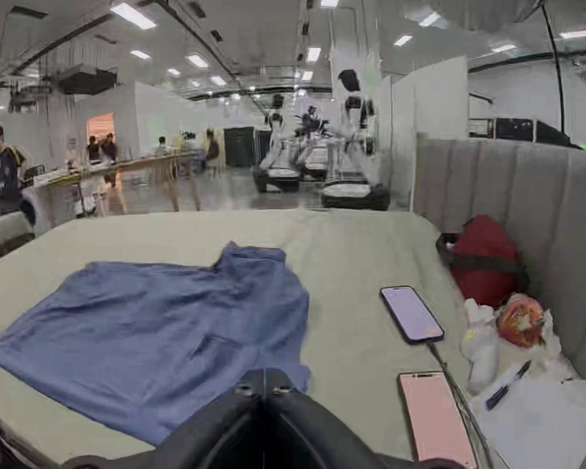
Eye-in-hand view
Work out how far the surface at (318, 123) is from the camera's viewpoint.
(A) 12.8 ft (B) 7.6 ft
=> (B) 7.6 ft
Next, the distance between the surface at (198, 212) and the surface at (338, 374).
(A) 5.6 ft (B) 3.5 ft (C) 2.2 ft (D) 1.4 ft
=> (B) 3.5 ft
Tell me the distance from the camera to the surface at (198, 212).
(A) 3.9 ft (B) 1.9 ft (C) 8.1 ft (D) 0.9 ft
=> (A) 3.9 ft
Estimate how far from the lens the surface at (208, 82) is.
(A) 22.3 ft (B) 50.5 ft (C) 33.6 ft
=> (A) 22.3 ft
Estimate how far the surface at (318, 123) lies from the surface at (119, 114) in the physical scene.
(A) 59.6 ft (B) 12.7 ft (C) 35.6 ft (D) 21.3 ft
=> (D) 21.3 ft
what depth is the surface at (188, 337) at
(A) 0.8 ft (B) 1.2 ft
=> (B) 1.2 ft
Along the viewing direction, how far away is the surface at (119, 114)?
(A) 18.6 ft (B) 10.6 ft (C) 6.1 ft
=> (A) 18.6 ft
